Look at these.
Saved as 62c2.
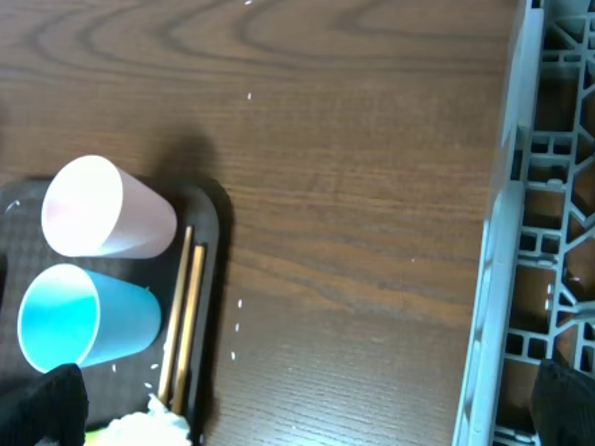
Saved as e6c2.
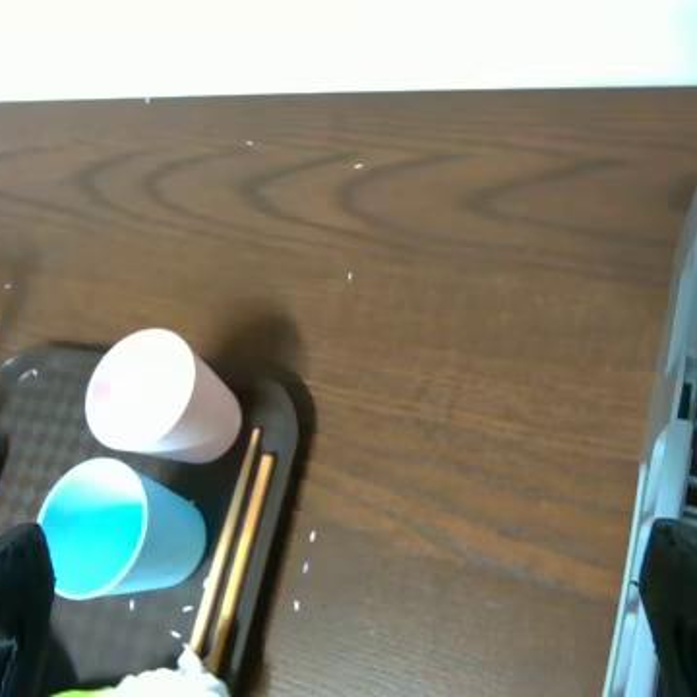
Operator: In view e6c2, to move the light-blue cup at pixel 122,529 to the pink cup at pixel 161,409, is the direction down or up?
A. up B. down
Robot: A
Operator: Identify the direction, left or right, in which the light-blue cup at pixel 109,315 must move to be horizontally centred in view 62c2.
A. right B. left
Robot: A
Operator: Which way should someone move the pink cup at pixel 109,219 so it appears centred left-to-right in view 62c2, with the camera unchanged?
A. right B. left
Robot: A
